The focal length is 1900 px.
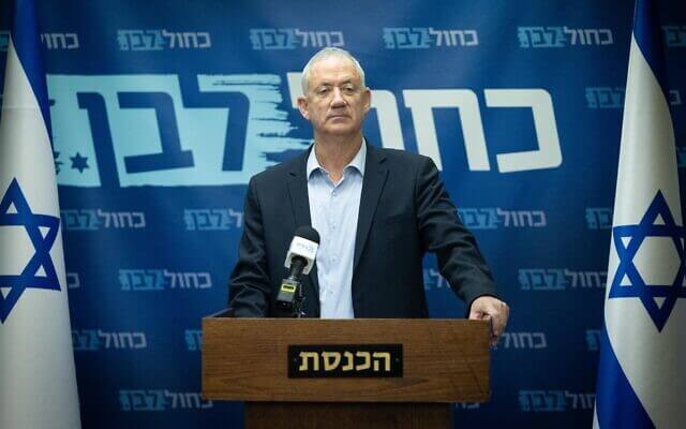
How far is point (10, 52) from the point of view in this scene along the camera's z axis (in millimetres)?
7730

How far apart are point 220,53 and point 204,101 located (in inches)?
9.2

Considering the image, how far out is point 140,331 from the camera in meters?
8.65

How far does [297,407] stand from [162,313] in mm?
4020

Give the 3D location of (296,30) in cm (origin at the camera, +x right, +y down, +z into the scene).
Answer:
(-21, -84, 868)

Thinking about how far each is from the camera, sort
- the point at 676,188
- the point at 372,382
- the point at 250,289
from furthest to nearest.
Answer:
the point at 676,188, the point at 250,289, the point at 372,382

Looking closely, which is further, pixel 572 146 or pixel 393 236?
pixel 572 146

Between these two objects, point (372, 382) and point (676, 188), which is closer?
point (372, 382)

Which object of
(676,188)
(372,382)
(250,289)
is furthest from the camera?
(676,188)

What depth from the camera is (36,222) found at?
7516 mm

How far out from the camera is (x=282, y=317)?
4.77 m

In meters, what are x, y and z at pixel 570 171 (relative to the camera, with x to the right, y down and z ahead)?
(1.03, -0.20, 8.57)

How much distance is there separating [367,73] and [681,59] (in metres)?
1.43

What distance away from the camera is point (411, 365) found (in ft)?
15.1

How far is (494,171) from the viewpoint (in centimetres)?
855

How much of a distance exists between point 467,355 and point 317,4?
4.31 m

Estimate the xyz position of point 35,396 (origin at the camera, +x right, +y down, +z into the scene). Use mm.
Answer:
(-1186, 702, 7336)

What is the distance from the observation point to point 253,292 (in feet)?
18.7

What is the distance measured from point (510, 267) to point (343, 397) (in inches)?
158

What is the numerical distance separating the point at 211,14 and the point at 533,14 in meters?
1.47

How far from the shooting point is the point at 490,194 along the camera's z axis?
28.1 feet

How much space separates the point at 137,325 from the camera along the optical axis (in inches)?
340
